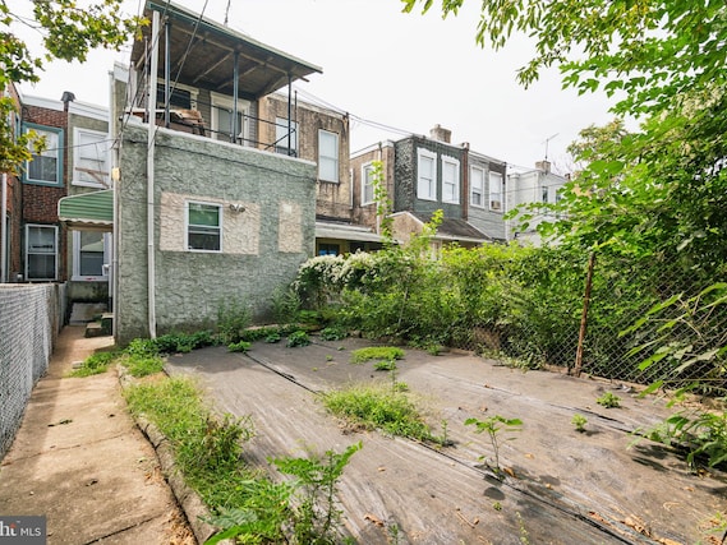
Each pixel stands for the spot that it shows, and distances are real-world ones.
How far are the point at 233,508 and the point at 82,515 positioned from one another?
104 centimetres

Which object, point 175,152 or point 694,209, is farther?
point 175,152

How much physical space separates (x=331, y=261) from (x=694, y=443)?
7225mm

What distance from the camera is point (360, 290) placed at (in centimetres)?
795

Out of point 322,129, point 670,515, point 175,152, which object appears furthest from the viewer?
point 322,129

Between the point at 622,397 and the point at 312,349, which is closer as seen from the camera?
the point at 622,397

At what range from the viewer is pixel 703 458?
237 centimetres

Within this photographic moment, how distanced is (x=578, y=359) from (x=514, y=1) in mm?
3870

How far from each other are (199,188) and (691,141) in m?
8.25

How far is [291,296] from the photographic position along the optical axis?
8.98m

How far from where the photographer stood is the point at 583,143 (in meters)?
15.1

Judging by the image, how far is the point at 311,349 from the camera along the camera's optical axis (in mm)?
6490

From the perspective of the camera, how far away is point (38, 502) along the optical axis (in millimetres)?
2294

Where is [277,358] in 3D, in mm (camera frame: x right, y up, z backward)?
(-1414, -1420, -5846)

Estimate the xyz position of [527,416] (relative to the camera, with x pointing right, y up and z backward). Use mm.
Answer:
(1490, -1314, -3186)

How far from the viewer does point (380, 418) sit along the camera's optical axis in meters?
3.13

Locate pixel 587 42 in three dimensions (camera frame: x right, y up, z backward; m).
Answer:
(2.10, 2.15, -3.27)

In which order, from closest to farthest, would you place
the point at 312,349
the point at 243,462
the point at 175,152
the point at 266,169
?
the point at 243,462
the point at 312,349
the point at 175,152
the point at 266,169

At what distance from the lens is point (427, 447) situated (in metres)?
2.67

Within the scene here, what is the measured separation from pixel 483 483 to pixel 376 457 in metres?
0.75

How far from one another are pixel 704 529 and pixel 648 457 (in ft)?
2.51

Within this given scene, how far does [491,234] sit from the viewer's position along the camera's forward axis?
17500mm

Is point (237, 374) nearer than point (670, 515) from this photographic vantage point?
No
